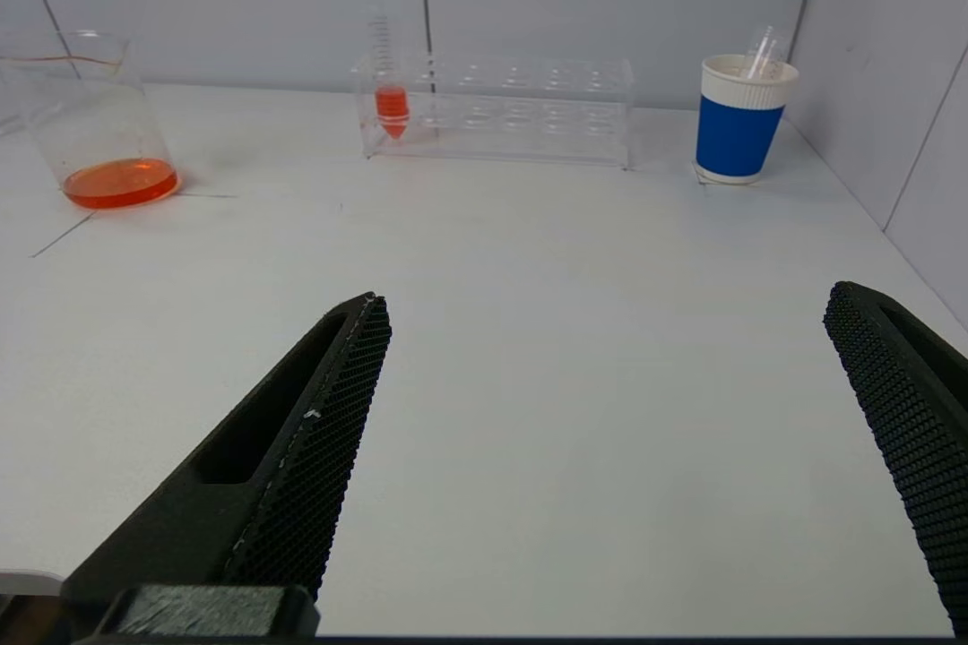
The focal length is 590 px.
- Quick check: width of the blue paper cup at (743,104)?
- Roughly 6.3 centimeters.
